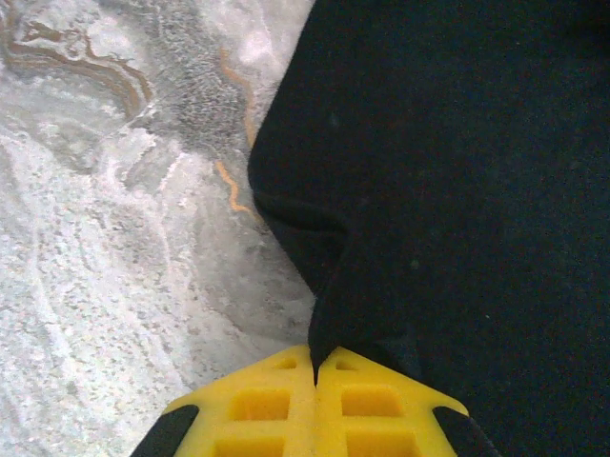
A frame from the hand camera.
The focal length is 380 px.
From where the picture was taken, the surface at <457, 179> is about 5.7 inches away.
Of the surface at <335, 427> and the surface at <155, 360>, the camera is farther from the surface at <155, 360>.
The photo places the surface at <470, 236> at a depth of 5.6 inches.
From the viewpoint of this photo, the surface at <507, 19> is 6.0 inches away.
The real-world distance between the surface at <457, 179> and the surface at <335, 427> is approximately 4.4 inches.
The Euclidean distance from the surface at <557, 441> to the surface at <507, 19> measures 6.6 inches.
